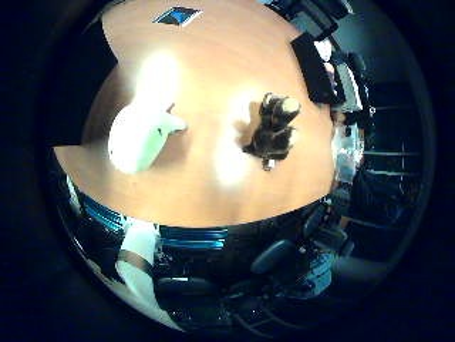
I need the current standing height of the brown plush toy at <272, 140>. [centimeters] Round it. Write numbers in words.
fourteen centimetres
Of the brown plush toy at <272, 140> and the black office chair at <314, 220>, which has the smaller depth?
the brown plush toy
